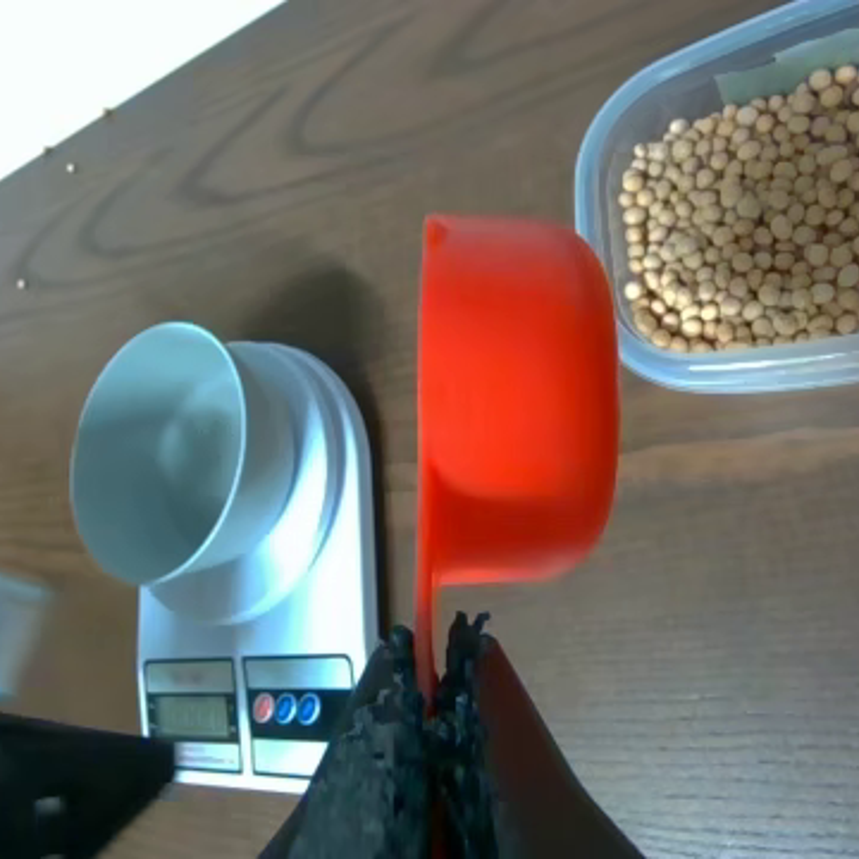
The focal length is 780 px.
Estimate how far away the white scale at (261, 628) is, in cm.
38.9
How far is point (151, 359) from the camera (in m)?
0.373
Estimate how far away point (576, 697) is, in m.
0.306
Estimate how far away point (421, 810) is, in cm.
6.7
